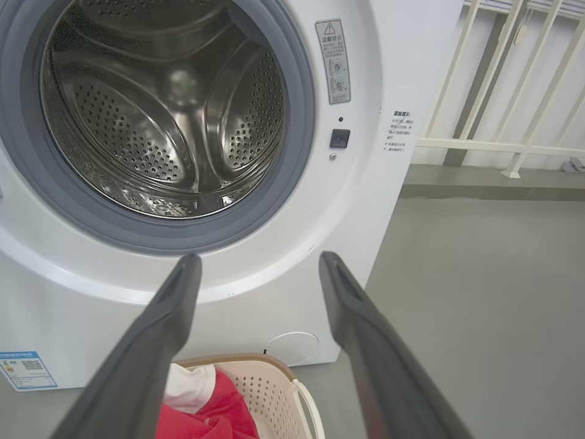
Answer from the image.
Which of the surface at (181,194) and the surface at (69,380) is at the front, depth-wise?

The surface at (69,380)

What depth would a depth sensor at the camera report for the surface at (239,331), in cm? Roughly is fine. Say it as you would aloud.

Forty-nine centimetres

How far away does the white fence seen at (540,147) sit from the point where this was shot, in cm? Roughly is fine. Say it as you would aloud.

One hundred seventy-one centimetres

